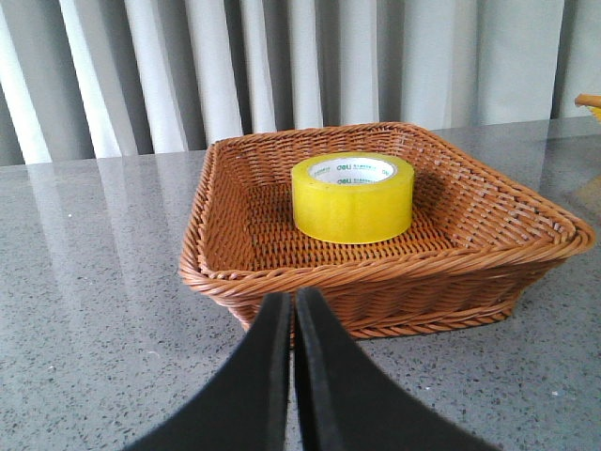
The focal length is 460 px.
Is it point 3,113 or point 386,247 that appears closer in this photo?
point 386,247

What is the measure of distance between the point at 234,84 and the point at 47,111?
287mm

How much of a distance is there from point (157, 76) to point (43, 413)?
55.2 centimetres

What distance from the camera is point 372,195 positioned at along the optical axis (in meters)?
0.369

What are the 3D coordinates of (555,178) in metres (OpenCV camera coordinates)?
(0.295, -0.031, 0.539)

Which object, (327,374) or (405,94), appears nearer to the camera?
(327,374)

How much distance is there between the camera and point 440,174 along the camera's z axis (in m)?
0.435

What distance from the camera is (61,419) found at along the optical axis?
0.247m

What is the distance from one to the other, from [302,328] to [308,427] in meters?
0.018

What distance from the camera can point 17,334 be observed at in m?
0.320

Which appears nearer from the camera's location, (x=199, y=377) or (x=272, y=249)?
(x=199, y=377)

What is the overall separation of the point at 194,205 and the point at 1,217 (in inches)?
12.73

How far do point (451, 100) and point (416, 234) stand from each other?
433 millimetres

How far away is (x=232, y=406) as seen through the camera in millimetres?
67

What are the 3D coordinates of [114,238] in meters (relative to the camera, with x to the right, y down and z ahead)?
(-0.184, 0.033, 0.455)

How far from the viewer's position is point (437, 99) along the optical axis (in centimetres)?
75.1

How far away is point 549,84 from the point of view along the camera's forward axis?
2.459ft

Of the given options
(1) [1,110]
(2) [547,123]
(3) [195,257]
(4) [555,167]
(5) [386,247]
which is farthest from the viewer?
(2) [547,123]

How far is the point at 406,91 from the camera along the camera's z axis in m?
0.748

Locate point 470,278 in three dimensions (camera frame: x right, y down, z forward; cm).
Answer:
(9.4, 4.1, 25.6)

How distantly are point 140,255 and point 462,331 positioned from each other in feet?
0.913

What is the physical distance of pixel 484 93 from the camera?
760 millimetres

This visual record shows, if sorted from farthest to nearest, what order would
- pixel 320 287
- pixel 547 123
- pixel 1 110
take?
pixel 547 123 > pixel 1 110 > pixel 320 287
